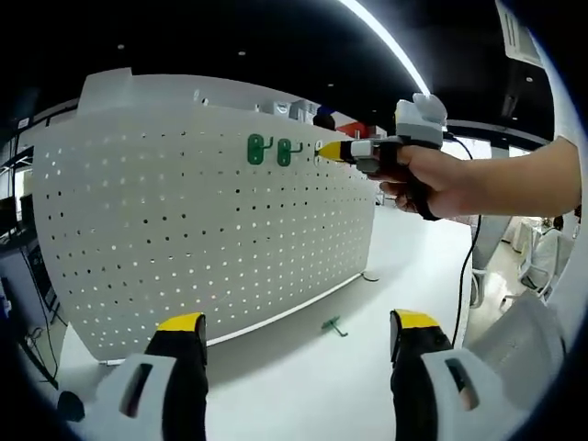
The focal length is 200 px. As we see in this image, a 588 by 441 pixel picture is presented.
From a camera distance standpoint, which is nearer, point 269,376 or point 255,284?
point 269,376

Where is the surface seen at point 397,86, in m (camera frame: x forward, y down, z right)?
(2.581, -2.559, 1.874)

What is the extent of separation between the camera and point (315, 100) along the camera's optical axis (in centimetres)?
322.6

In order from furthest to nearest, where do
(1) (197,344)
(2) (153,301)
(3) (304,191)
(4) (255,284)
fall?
(3) (304,191), (4) (255,284), (2) (153,301), (1) (197,344)

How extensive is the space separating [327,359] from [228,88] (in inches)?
122.89

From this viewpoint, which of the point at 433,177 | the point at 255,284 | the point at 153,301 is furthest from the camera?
the point at 255,284

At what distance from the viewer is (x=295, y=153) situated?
30.5 cm

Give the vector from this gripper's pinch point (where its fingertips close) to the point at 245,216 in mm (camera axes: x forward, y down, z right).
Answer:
(151, -62, -71)

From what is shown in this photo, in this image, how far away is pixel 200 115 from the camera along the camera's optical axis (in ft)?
0.640

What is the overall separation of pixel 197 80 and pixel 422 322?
3093 millimetres

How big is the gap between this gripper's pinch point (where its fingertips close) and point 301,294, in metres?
0.291

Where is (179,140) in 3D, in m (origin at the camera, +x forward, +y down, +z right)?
(0.188, -0.102, -0.141)

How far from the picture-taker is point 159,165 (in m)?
0.181

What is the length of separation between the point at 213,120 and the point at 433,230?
137.3 cm

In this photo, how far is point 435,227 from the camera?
1169mm

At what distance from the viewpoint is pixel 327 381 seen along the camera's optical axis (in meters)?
0.220

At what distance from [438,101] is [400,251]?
689 millimetres

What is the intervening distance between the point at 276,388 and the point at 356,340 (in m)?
0.174

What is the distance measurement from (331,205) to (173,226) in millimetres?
292

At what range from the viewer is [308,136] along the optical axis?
1.027 feet

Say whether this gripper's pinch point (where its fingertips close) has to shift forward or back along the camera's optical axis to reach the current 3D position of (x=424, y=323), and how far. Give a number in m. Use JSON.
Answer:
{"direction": "back", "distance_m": 0.042}

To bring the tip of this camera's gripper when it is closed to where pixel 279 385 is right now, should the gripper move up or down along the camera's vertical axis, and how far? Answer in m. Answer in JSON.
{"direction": "down", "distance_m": 0.186}

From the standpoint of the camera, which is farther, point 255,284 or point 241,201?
point 255,284

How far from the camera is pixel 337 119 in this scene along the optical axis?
3794 millimetres

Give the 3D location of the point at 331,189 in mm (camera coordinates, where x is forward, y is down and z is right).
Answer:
(380, -69, 69)

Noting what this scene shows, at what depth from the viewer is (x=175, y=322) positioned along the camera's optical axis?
0.255ft

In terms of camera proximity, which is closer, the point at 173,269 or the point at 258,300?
the point at 173,269
